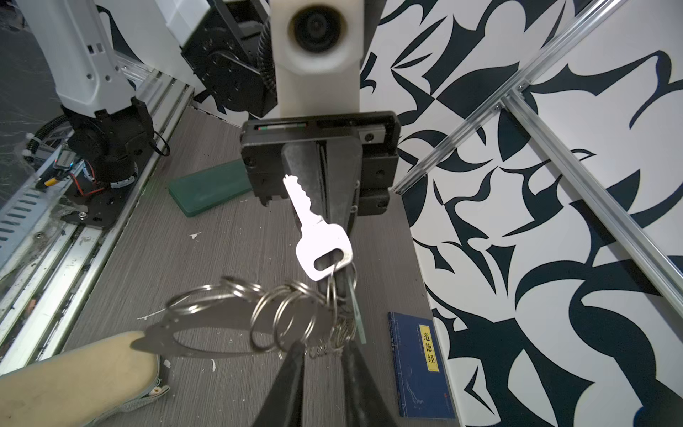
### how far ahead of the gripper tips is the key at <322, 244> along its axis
3.1 centimetres

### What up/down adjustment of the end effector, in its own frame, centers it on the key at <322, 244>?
up by 2.7 centimetres

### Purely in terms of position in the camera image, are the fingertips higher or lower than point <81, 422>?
higher

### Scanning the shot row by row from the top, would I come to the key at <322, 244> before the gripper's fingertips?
yes

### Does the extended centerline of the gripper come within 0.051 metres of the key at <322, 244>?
yes

